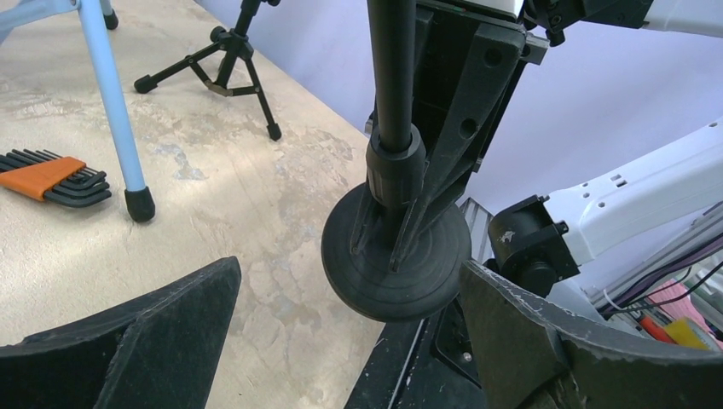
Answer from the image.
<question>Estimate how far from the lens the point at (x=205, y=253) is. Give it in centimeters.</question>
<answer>About 31.1 cm.</answer>
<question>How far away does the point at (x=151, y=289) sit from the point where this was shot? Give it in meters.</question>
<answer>Close to 0.265 m.</answer>
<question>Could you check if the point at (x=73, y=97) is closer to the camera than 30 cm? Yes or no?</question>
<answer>No</answer>
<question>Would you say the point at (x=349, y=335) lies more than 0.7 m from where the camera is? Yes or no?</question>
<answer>No</answer>
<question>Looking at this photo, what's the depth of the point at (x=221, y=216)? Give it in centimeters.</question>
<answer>The camera is 34.9 cm from the point at (x=221, y=216).</answer>
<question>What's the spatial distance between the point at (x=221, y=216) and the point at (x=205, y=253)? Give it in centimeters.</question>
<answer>Estimated: 4.8 cm.</answer>
